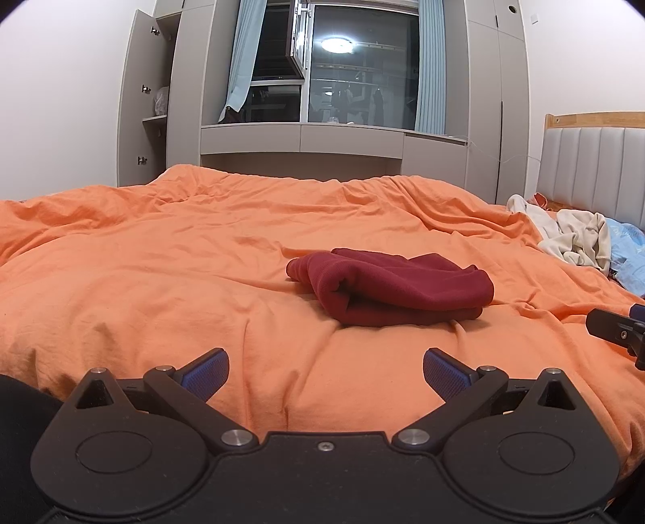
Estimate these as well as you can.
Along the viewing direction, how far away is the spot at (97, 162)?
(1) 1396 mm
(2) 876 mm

(1) 1396 mm

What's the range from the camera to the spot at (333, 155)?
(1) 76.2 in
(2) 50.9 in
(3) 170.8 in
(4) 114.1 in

(1) 76.2 in

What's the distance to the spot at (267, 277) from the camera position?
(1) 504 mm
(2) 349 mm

(1) 504 mm

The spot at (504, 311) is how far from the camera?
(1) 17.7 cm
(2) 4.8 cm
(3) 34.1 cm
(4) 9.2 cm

(3) 34.1 cm

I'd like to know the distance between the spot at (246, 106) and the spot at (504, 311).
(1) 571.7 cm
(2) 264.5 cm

(2) 264.5 cm

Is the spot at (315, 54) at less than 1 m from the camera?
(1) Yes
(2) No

(2) No

